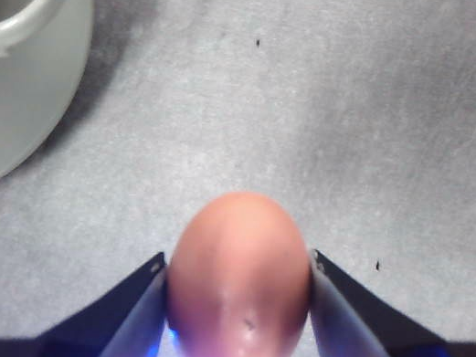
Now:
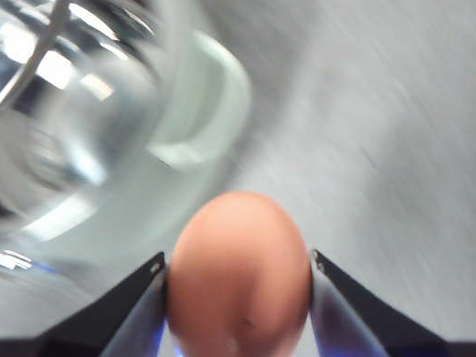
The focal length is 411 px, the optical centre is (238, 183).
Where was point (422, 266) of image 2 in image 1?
[319, 158]
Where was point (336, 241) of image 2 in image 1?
[229, 143]
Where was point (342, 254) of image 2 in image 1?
[236, 157]
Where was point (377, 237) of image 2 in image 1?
[272, 134]
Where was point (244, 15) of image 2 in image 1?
out of view
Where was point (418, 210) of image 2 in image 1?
[312, 98]
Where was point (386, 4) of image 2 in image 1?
out of view
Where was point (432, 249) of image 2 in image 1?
[328, 139]
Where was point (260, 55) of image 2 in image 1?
out of view
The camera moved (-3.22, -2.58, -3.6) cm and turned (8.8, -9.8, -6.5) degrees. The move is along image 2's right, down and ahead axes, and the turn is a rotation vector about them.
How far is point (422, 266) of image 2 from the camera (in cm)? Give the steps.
Match in image 1: (319, 158)
Lens distortion: small
Corrected for the turn = (319, 158) rotated by (-8.8, 9.8, 6.5) degrees = (395, 236)
Disparity in y = 236 - 266 = -30 px
Pixels from centre = 236 - 183 = 53 px
Depth = (focal length × move down - pixels from centre × move ahead) / disparity = (411 × (-2.58) - 53 × (-3.6)) / (-30) = (-1060.38 - (-190.8)) / (-30) = -869.58 / (-30) = 29.0 cm
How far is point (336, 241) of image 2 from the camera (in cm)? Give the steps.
Match in image 1: (229, 143)
Lens distortion: small
Corrected for the turn = (229, 143) rotated by (-8.8, 9.8, 6.5) degrees = (301, 209)
Disparity in x = 301 - 336 = -35 px
Pixels from centre = 301 - 238 = 63 px
Depth = (focal length × move right - pixels from centre × move ahead) / disparity = (411 × (-3.22) - 63 × (-3.6)) / (-35) = (-1323.42 - (-226.8)) / (-35) = -1096.62 / (-35) = 31.3 cm
